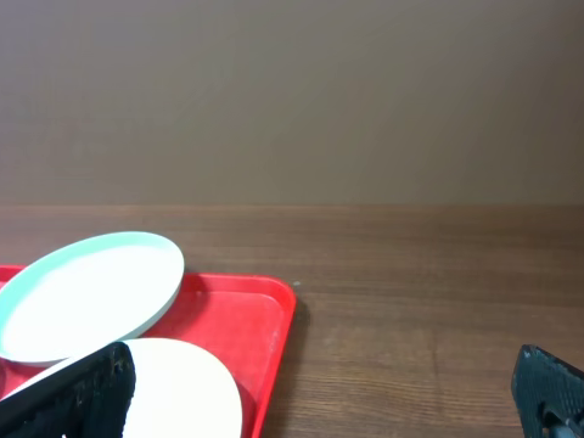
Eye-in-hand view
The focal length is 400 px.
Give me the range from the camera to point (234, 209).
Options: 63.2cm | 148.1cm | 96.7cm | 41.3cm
63.2cm
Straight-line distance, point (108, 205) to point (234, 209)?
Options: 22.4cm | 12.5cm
22.4cm
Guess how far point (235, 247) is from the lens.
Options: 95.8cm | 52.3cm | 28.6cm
52.3cm
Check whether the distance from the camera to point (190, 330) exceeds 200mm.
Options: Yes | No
Yes
